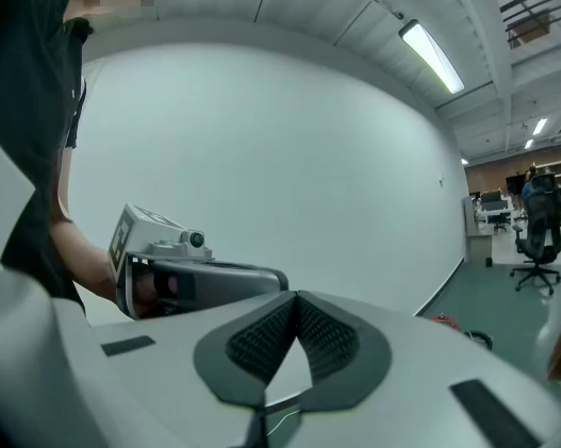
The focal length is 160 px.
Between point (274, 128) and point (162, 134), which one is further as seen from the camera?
point (274, 128)

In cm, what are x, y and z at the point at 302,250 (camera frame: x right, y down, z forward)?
(10.5, 12.8, 75.0)

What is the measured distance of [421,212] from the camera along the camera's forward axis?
3.599 feet

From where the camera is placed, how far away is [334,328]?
72mm

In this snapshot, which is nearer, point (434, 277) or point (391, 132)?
point (391, 132)

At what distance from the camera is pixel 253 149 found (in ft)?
2.269

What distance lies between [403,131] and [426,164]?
0.459 meters

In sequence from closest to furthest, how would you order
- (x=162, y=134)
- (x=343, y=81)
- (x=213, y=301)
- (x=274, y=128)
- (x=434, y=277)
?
1. (x=213, y=301)
2. (x=162, y=134)
3. (x=274, y=128)
4. (x=343, y=81)
5. (x=434, y=277)

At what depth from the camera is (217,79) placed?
2.072 ft

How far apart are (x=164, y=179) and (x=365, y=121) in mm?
1286

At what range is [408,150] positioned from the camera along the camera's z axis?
109.4 centimetres

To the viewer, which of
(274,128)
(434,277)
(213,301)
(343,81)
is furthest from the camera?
(434,277)

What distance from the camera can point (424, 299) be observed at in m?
1.106

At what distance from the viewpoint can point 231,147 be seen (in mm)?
661

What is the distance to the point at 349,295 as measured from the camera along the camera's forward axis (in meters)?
0.820

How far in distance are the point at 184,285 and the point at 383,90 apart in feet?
6.387

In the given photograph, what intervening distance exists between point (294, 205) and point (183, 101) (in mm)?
750

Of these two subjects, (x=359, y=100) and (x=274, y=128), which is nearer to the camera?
(x=274, y=128)

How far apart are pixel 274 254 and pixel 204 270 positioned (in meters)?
0.622

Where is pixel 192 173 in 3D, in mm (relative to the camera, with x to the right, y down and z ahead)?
(-374, -204, 612)

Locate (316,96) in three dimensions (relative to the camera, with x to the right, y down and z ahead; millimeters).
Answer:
(214, -803, 807)

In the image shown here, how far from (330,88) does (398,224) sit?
1.086m

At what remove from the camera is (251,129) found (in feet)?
2.258
